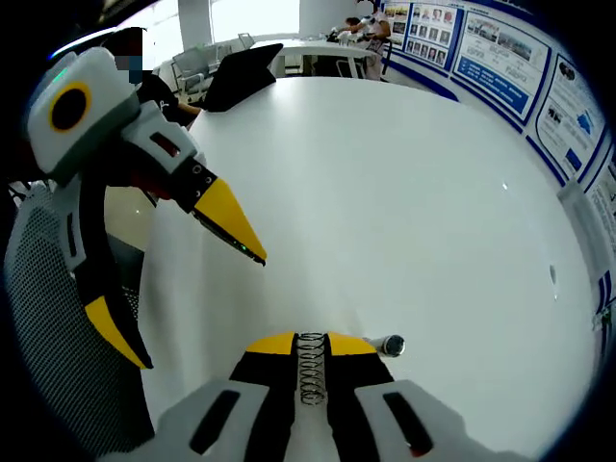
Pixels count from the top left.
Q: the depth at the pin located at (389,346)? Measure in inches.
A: Depth: 3.2 inches.
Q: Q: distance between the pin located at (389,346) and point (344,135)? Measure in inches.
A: It's about 10.9 inches.
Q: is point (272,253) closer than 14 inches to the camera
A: Yes.
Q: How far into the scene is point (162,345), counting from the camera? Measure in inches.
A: Estimated at 4.7 inches.
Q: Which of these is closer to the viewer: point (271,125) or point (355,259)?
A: Point (355,259) is in front.
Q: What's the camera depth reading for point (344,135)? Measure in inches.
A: Point (344,135) sits about 10.6 inches away.
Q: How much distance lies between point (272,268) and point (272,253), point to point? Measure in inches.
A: ~0.5 inches
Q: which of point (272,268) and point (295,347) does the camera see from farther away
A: The farther one is point (272,268).
